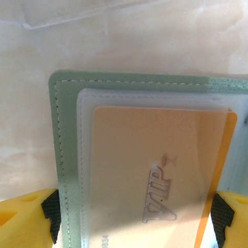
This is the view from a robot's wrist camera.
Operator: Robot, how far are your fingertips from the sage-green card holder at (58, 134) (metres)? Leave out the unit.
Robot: 0.046
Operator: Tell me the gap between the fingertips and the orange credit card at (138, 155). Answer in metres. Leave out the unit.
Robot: 0.029
